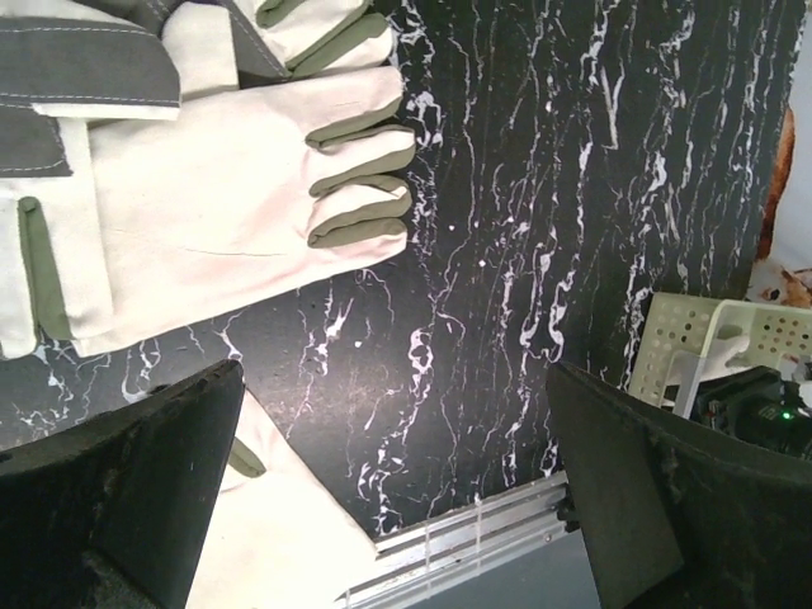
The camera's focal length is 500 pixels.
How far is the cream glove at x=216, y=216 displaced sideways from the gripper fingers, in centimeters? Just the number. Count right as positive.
-11.5

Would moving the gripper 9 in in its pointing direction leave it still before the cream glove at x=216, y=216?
No

